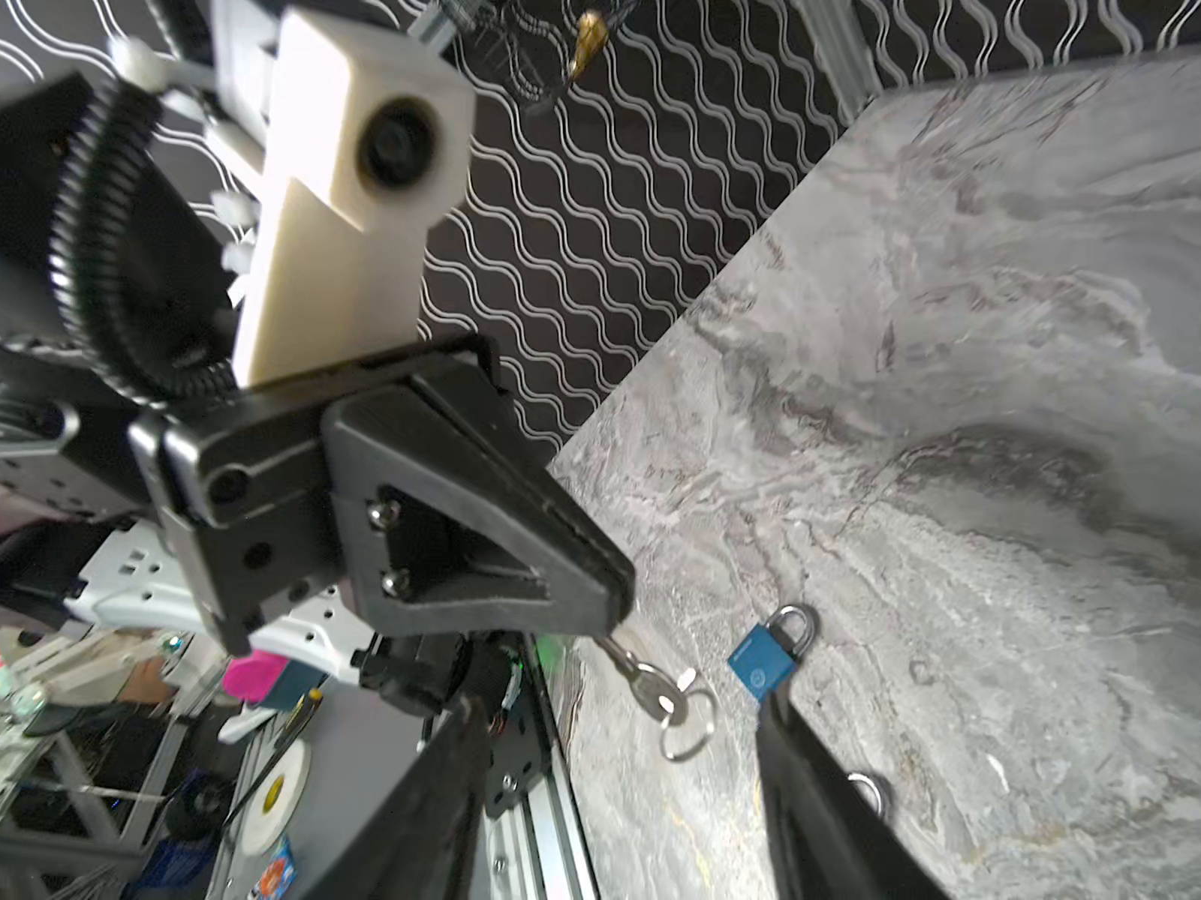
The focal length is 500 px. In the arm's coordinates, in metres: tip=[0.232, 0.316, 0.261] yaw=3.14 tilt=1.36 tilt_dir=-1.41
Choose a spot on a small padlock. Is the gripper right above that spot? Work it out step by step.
Small padlock: pixel (763, 664)
Where the gripper would land: (956, 897)
Offset right in the image ~ -0.062 m
Offset up in the image ~ 0.115 m
Image right, in the arm's axes = (cos(yaw), sin(yaw)) = (cos(3.14), sin(3.14)) = (-1.000, 0.002)
Image up, in the arm's axes = (-sin(yaw), cos(yaw)) = (-0.002, -1.000)
Move = offset right * image right + offset up * image up = -0.062 * (-1.000, 0.002) + 0.115 * (-0.002, -1.000) = (0.062, -0.115) m
Goal = tip + move = (0.232, 0.316) + (0.062, -0.115) = (0.294, 0.201) m
Distance to move = sqrt(0.062**2 + (-0.115)**2) = 0.131 m
Lined up (within 0.02 m)? 0.131 >= 0.02, so no
